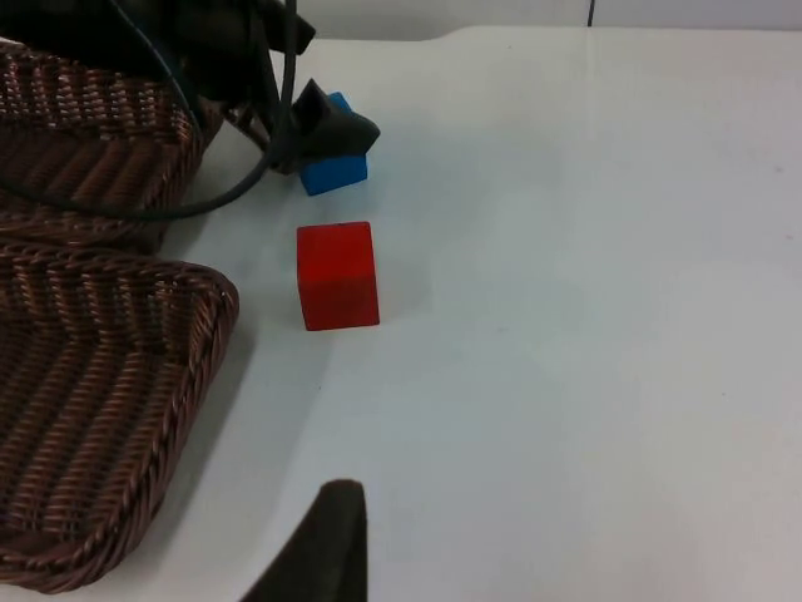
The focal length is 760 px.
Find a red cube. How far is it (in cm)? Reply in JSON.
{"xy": [336, 275], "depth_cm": 46.2}
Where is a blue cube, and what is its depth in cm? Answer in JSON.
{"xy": [333, 173], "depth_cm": 57.5}
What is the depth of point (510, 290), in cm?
51.2
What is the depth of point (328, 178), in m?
0.577
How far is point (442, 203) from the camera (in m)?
0.571
